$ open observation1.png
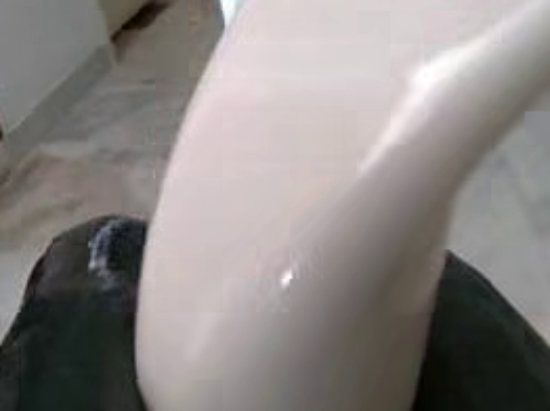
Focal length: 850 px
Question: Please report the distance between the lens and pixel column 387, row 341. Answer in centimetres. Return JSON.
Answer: {"result_cm": 5.8}

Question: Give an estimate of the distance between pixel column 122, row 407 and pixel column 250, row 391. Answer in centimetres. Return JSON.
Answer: {"result_cm": 0.9}

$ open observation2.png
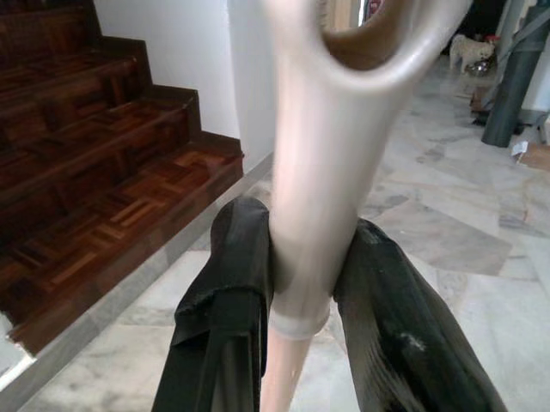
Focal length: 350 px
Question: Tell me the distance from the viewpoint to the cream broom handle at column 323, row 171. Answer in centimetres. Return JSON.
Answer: {"result_cm": 6.5}

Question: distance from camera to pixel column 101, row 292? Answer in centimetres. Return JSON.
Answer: {"result_cm": 91.0}

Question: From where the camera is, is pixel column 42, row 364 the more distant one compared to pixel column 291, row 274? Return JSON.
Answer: {"result": true}

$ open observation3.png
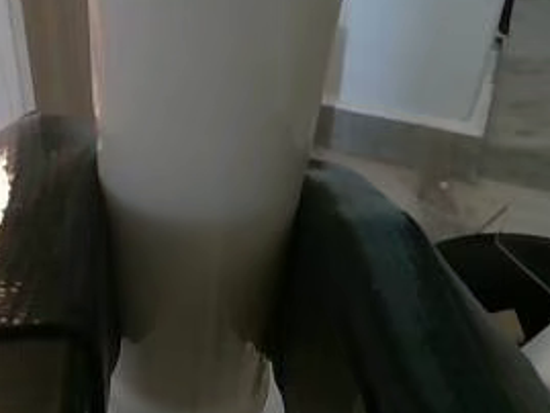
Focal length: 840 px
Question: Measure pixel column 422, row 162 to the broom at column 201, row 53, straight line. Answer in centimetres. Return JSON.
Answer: {"result_cm": 130.4}

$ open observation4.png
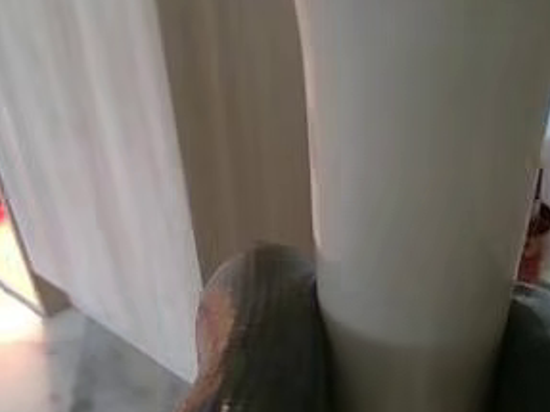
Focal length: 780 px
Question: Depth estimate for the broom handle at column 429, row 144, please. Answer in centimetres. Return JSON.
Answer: {"result_cm": 6.5}

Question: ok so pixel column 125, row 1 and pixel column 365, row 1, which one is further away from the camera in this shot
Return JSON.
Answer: {"result": "pixel column 125, row 1"}

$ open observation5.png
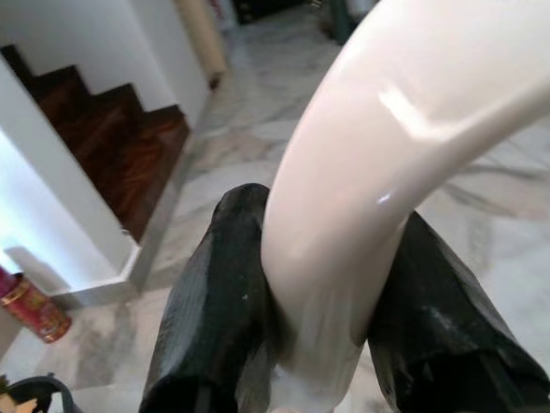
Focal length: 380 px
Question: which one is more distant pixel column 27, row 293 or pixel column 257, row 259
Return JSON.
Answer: {"result": "pixel column 27, row 293"}

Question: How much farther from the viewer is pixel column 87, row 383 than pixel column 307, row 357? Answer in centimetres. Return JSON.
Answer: {"result_cm": 94.8}

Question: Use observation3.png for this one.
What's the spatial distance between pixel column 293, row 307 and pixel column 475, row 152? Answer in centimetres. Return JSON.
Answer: {"result_cm": 126.0}

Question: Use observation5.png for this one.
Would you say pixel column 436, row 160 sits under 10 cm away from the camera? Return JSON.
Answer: {"result": true}

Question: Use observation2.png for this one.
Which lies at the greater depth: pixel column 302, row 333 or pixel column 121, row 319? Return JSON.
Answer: {"result": "pixel column 121, row 319"}

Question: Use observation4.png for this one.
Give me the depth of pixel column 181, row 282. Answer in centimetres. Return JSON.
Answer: {"result_cm": 87.7}

